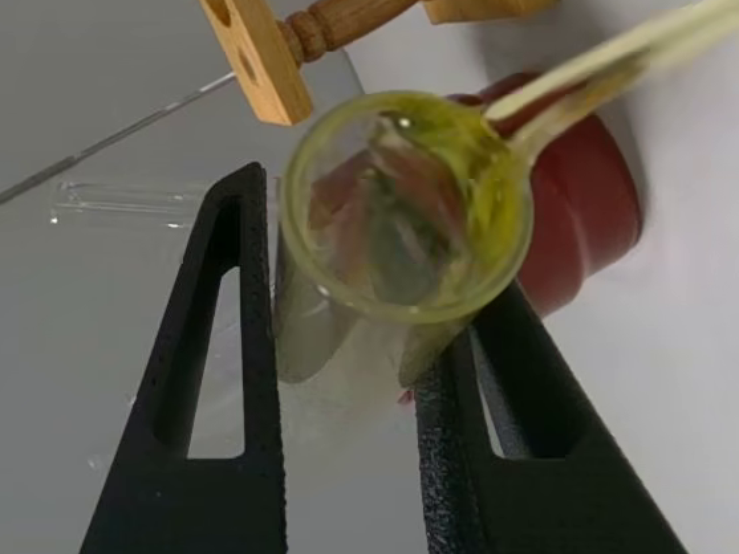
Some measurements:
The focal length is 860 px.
* **which farther the spot at pixel (601,361) or the spot at pixel (159,265):** the spot at pixel (159,265)
* **depth to the spot at pixel (20,545):** 45.9cm
* **foreground pick, the spot at pixel (411,536) vs the spot at pixel (572,231):** the spot at pixel (572,231)
* **the spot at pixel (174,220) depth value:** 44.4cm
* **straight-line distance the spot at pixel (159,265) to the spot at pixel (174,220):** 2.6cm
* **the spot at pixel (400,506) depth (from camera):** 53.9cm
